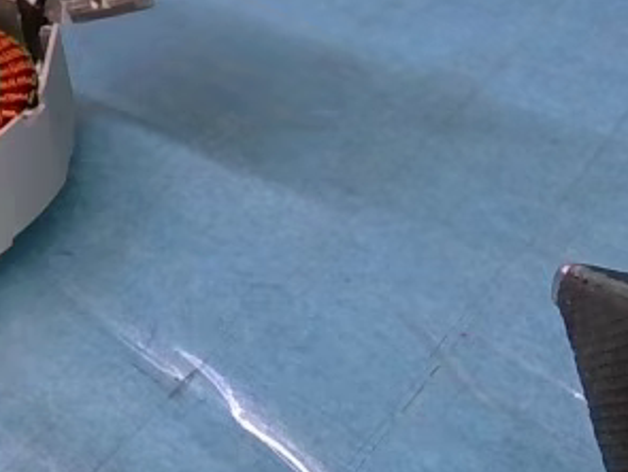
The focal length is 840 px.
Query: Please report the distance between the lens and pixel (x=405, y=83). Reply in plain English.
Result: Estimated at 0.221 metres.
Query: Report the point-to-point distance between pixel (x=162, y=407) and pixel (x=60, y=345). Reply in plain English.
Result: approx 0.026 metres
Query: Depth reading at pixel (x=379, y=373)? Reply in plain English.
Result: Approximately 0.155 metres.
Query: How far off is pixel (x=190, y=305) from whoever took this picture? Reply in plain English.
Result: That's 0.165 metres.
